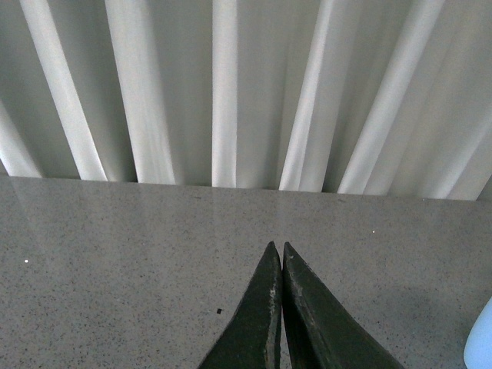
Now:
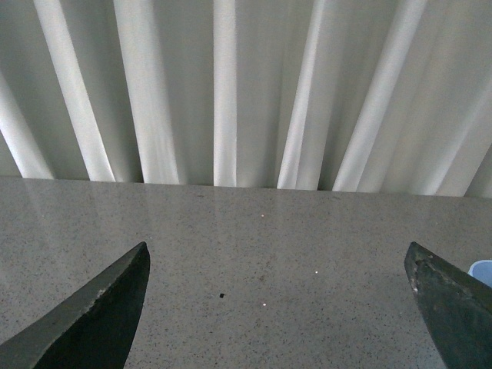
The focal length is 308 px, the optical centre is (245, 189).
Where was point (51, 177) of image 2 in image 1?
[38, 176]
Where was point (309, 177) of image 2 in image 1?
[313, 178]
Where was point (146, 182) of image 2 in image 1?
[140, 182]
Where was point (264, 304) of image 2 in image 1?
hidden
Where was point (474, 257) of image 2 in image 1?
[490, 269]
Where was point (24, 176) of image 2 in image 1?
[10, 174]
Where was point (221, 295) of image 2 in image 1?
[219, 311]
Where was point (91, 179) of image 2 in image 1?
[82, 178]
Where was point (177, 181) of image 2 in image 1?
[173, 181]
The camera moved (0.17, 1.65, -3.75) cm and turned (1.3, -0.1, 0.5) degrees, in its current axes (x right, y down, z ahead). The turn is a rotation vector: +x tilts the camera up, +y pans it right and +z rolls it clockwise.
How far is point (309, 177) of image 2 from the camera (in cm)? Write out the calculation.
Match in image 1: (313, 178)
Lens distortion: small
Without the rotation = (313, 178) rotated by (-1.3, 0.1, -0.5) degrees = (313, 184)
Shift in y = 184 − 177 = 7 px, too small to triangulate
Depth ≈ 63.6 cm
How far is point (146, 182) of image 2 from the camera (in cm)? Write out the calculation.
Match in image 1: (140, 182)
Lens distortion: small
Without the rotation = (140, 182) rotated by (-1.3, 0.1, -0.5) degrees = (141, 190)
Shift in y = 190 − 182 = 8 px, too small to triangulate
Depth ≈ 66.2 cm
